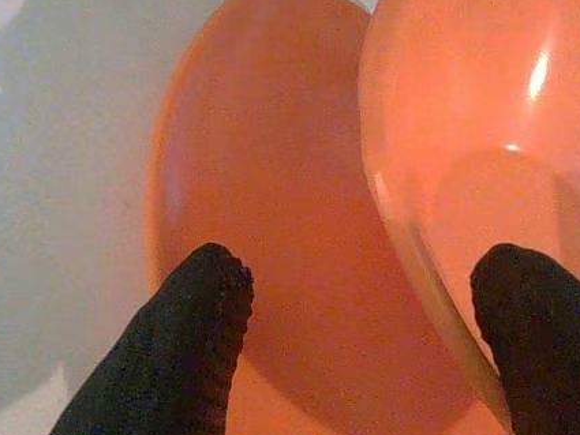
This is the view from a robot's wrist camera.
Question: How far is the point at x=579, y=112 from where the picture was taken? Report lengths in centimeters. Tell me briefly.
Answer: The distance between the lens and the point at x=579, y=112 is 18.8 cm.

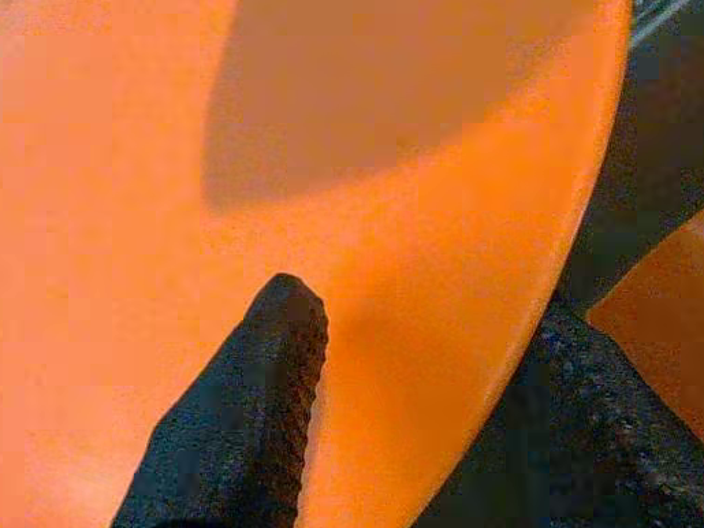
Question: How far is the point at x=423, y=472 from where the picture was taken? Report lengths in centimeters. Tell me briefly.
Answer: The distance between the lens and the point at x=423, y=472 is 8.7 cm.

